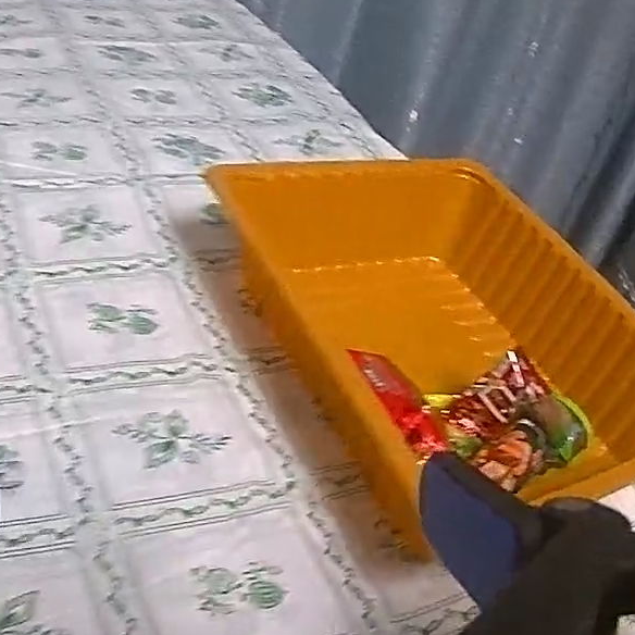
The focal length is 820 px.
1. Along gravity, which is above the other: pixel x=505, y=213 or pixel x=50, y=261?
pixel x=505, y=213
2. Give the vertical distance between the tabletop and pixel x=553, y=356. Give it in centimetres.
1.5 cm
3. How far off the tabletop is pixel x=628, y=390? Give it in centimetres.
3.8 cm
